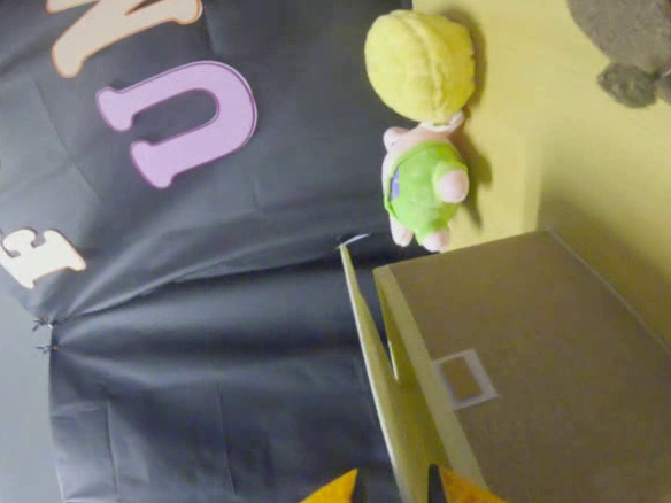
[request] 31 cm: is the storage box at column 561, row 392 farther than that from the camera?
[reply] nope
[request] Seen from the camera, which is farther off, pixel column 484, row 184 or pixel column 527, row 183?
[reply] Farther: pixel column 484, row 184
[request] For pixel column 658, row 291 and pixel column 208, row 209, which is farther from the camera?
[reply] That would be pixel column 208, row 209.
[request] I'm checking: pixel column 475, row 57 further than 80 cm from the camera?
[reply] nope
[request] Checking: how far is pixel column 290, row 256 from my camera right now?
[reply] The camera is 103.9 cm from pixel column 290, row 256.
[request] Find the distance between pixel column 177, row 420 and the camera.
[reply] It's 87.5 cm away.
